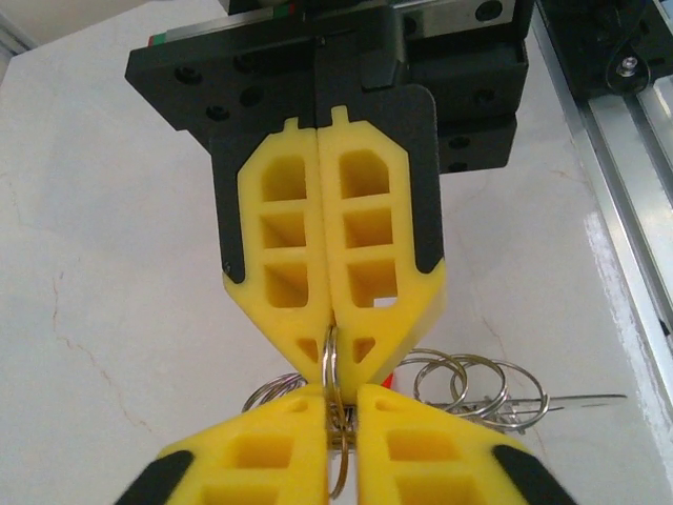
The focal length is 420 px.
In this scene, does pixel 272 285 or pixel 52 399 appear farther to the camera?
pixel 52 399

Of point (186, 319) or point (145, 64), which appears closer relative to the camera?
point (145, 64)

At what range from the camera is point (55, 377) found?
363 millimetres

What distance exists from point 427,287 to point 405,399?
0.076ft

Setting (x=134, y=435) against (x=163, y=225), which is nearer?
(x=134, y=435)

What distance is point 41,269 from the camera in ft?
1.393

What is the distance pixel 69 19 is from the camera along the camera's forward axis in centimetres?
64.4

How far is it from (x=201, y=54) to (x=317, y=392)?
85mm

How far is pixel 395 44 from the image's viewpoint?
9.1cm

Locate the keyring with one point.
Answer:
[331, 384]

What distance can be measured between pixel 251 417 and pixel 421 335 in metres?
0.042

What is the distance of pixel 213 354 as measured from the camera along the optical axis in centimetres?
32.1

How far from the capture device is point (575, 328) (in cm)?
24.8

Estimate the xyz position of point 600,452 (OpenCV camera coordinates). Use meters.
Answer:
(0.143, 0.109, 0.221)

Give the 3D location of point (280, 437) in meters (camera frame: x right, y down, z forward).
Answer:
(-0.010, 0.032, 0.071)

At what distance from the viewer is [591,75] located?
29.7cm

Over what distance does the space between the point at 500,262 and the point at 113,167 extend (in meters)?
0.408

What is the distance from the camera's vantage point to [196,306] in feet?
1.127
